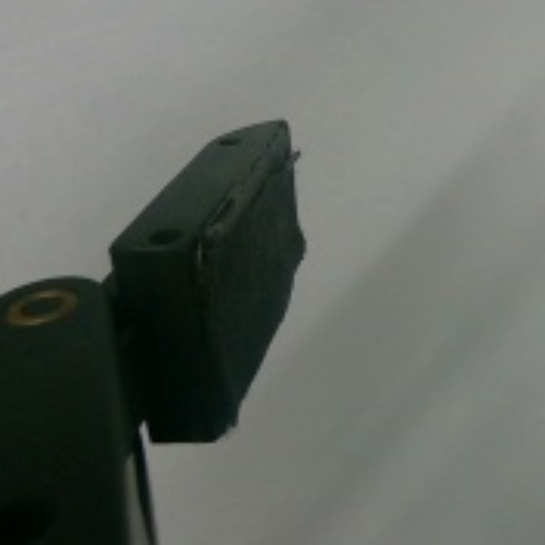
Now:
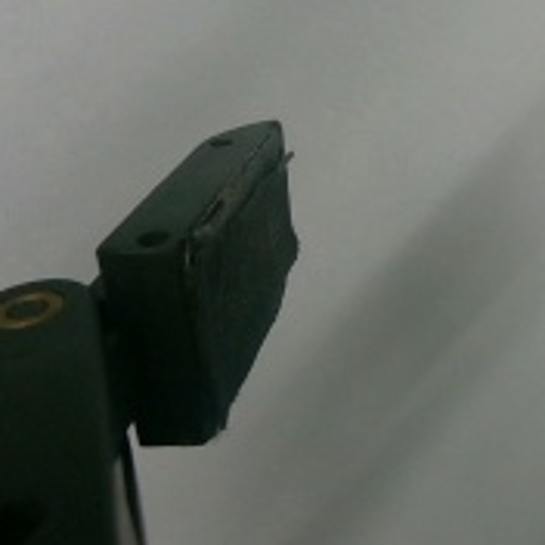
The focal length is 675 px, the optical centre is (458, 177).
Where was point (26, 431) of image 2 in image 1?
on the gripper
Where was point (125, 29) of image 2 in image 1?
[118, 58]
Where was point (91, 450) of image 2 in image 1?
on the gripper
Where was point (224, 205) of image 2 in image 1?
on the gripper
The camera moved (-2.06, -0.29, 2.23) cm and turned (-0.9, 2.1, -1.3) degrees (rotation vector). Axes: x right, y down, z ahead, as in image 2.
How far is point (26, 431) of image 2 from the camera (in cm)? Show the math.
Same point in image 1: it moves with the camera, so can't triangulate
Depth by eye: about 5.4 cm
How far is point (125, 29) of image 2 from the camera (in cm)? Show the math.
Same point in image 1: (118, 58)
Lens distortion: small
Corrected for the turn = (118, 58) rotated by (0.9, -2.1, 1.3) degrees = (88, 36)
Shift in x = 88 - 125 = -37 px
Pixels from centre = 88 - 458 = -370 px
Depth = (focal length * move right - pixels from centre * move ahead) / shift = (675 * (-2.06) - (-370) * 2.23) / (-37) = (-1390.5 - (-825.1)) / (-37) = -565.4 / (-37) = 15.3 cm
